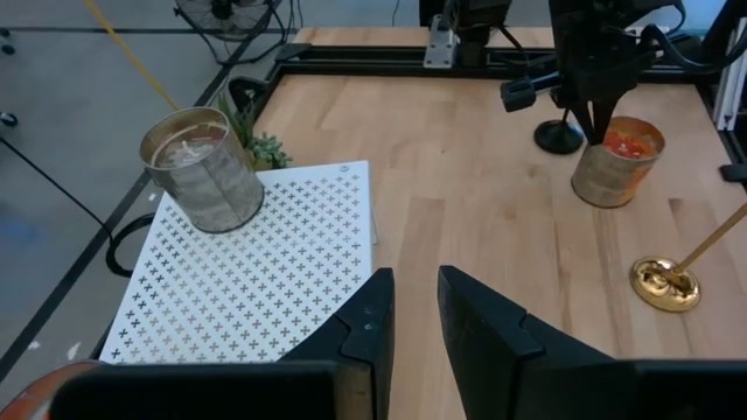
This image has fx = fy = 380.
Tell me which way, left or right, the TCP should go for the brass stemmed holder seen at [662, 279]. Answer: right
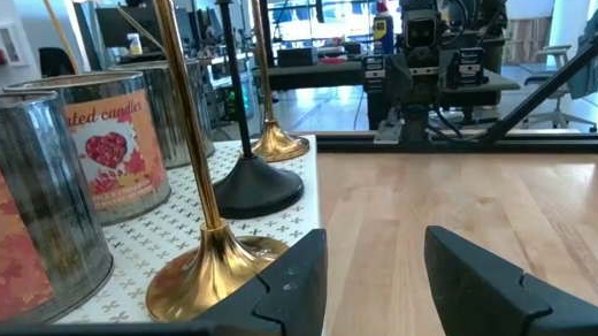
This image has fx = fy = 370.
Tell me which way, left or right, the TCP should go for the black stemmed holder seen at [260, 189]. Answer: left
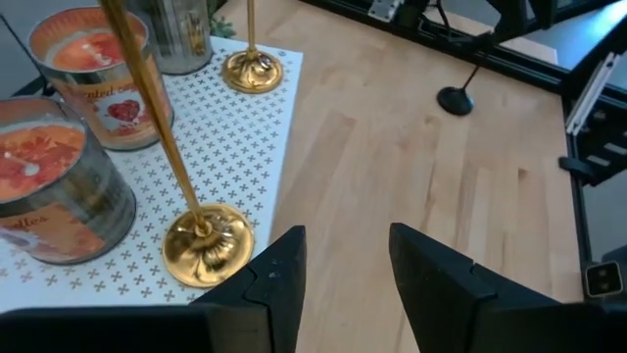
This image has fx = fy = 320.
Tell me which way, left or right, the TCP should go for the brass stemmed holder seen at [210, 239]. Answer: left
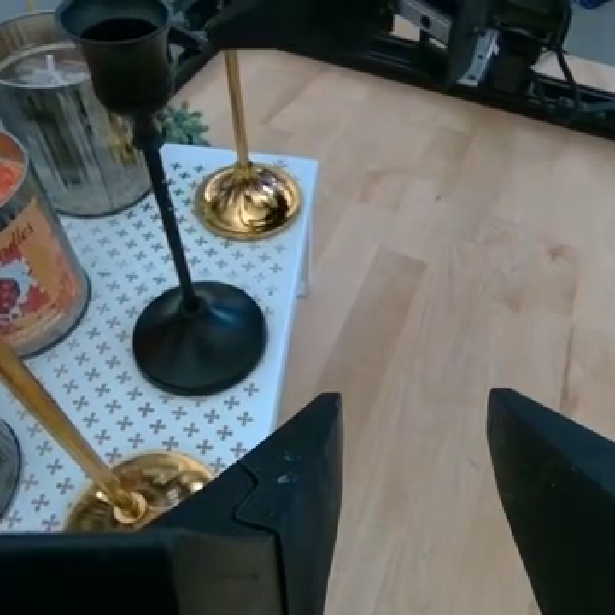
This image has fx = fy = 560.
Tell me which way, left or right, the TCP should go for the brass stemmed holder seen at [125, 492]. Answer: left
